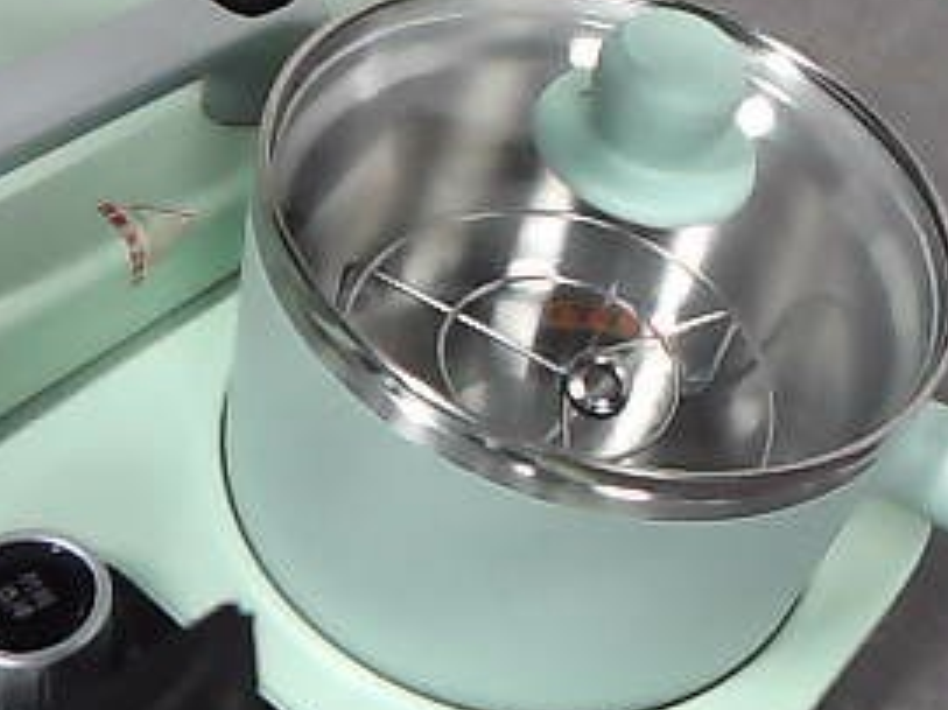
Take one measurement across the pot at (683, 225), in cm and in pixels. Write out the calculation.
Actual span ≈ 14.7 cm
Edge pixels: (670, 0), (755, 649)
Apparent span = √((755 − 670)² + (649 − 0)²) = 655 px
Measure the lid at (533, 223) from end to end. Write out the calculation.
Actual span ≈ 15.2 cm
Edge pixels: (263, 133), (947, 361)
Apparent span = √((947 − 263)² + (361 − 133)²) = 721 px
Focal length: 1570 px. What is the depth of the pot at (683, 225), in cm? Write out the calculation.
Distance from the camera = focal length × actual span ÷ apparent span = 1570 × 14.7 ÷ 655 = 35.2 cm
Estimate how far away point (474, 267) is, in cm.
39.8
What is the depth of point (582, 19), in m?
0.392
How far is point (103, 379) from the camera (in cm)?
38.2
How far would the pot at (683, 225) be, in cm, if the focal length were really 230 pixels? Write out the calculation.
Distance from the camera = focal length × actual span ÷ apparent span = 230 × 14.7 ÷ 655 = 5.2 cm
